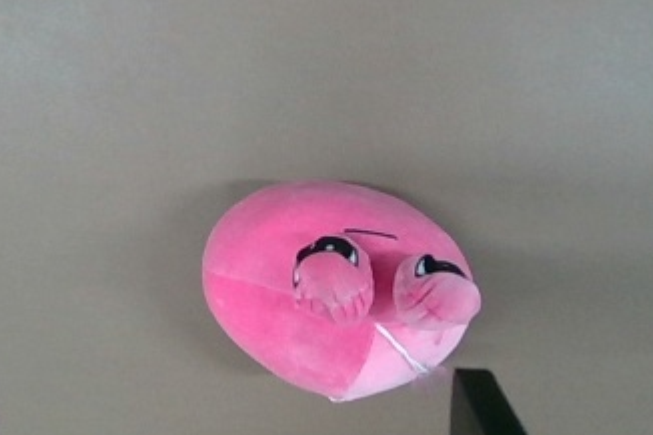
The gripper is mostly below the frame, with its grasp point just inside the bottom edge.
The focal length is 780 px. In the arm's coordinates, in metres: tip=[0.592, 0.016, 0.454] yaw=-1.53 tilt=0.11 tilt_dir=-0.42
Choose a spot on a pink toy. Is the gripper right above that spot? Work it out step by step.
Pink toy: pixel (333, 285)
Where the gripper would land: (232, 211)
Offset right in the image ~ 0.057 m
Offset up in the image ~ -0.028 m
Image right, in the arm's axes = (cos(yaw), sin(yaw)) = (cos(-1.53), sin(-1.53)) = (0.041, -0.999)
Image up, in the arm's axes = (-sin(yaw), cos(yaw)) = (0.999, 0.041)
Move = offset right * image right + offset up * image up = 0.057 * (0.041, -0.999) + (-0.028) * (0.999, 0.041) = (-0.026, -0.058) m
Target = tip + move = (0.592, 0.016) + (-0.026, -0.058) = (0.566, -0.042) m
Distance to move = sqrt((-0.026)**2 + (-0.058)**2) = 0.064 m
Lined up (within 0.02 m)? 0.064 >= 0.02, so no
